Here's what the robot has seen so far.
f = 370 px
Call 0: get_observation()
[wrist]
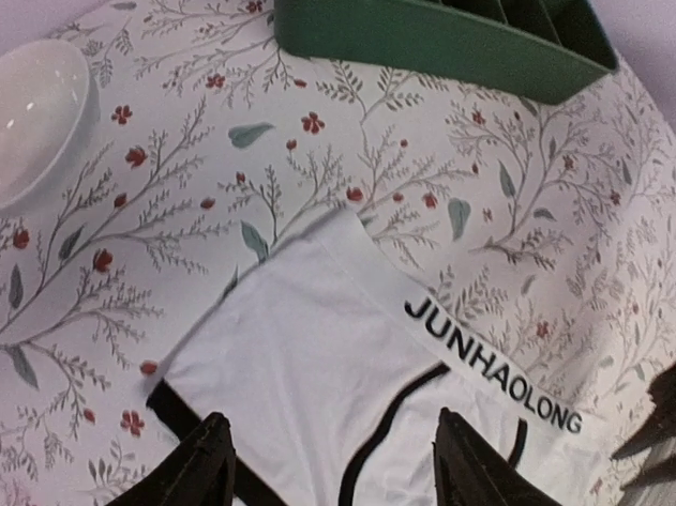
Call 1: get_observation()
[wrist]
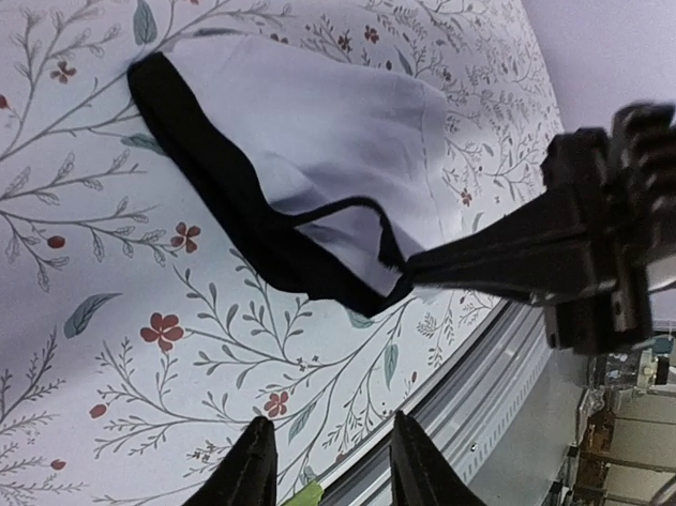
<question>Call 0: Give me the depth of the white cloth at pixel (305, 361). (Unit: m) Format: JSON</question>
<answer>{"result_m": 0.217}</answer>
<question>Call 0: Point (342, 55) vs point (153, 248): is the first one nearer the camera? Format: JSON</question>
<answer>{"result": false}</answer>
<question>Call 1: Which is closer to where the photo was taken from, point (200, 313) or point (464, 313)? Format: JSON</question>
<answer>{"result": "point (200, 313)"}</answer>
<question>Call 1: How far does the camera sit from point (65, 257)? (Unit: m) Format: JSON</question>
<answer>{"result_m": 0.127}</answer>
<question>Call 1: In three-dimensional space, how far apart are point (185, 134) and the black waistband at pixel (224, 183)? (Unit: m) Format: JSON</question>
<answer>{"result_m": 0.030}</answer>
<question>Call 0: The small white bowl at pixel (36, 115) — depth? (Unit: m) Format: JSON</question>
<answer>{"result_m": 0.181}</answer>
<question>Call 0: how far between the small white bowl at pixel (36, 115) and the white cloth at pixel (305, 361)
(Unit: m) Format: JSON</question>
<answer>{"result_m": 0.252}</answer>
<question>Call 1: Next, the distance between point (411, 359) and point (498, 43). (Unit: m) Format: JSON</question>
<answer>{"result_m": 0.442}</answer>
